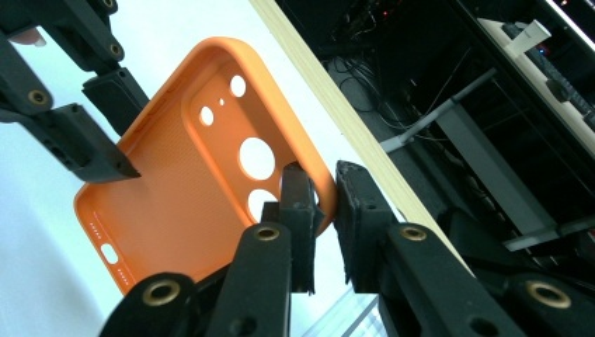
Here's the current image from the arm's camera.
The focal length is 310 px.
Who's closer to the camera, the surface at (49, 25) or the surface at (463, 174)?
Answer: The surface at (49, 25).
Could you check if the surface at (473, 113) is closer to the camera than 200 centimeters? Write 1 for yes and 0 for no.
Answer: 1
In terms of distance from the camera, by what margin does the surface at (441, 138) exceed the surface at (108, 239)?
Answer: 159 centimeters.
Measured from the camera, is the surface at (442, 167) farther than the surface at (359, 270)? Write 1 for yes and 0 for no.
Answer: 1
